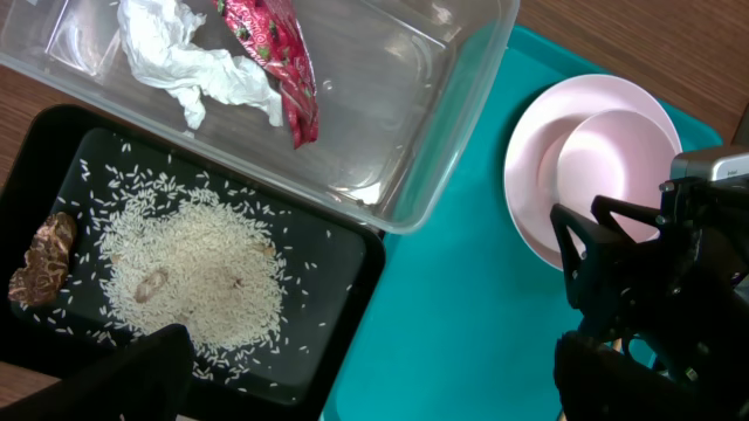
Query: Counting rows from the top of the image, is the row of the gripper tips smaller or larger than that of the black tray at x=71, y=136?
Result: Larger.
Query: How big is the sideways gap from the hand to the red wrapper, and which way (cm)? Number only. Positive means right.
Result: -8.6
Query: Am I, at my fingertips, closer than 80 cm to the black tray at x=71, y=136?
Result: Yes.
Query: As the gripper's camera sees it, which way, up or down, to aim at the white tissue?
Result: up
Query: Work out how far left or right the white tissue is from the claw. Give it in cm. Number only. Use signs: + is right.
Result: -13.9
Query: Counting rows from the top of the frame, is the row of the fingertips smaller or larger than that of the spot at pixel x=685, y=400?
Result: Smaller.
